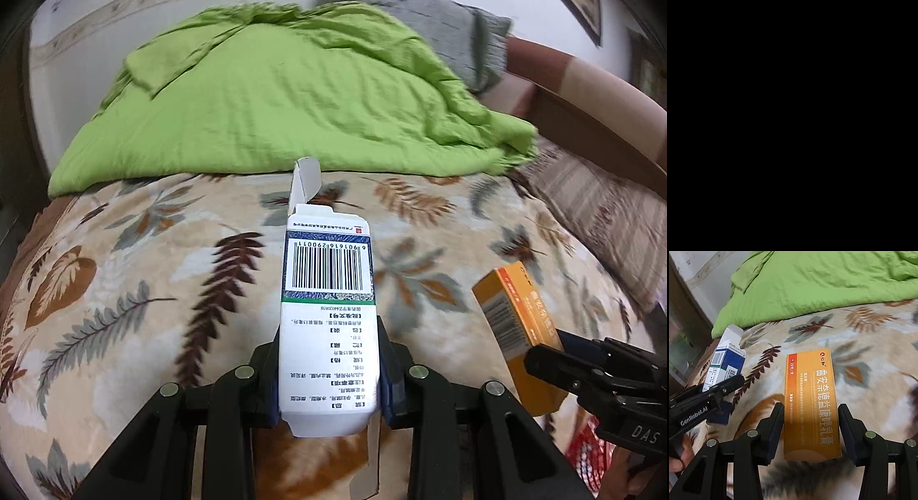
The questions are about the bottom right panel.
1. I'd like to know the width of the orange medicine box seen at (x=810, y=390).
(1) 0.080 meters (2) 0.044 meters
2
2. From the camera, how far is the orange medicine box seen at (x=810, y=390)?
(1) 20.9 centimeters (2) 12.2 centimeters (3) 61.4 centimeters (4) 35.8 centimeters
2
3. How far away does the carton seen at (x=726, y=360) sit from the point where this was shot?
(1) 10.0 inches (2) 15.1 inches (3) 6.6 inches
3
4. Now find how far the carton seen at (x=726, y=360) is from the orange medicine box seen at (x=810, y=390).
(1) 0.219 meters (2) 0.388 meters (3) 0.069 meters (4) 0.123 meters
4
